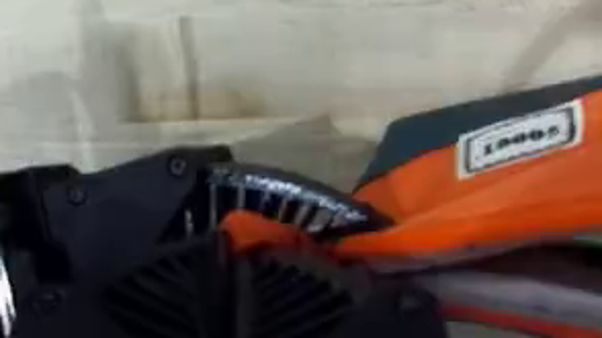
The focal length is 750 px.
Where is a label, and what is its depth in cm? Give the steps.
Location: (521, 138)
Edge pixels: (458, 157), (581, 120)
Apparent size = sqrt((581 - 458)^2 + (157 - 120)^2) = 128 px
Actual size: about 3.5 cm
Depth = focal length * actual size / apparent size = 750 * 3.5 / 128 = 20.5 cm
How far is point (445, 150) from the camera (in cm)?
23.5
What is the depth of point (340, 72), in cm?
29.7
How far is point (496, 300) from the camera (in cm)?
19.9
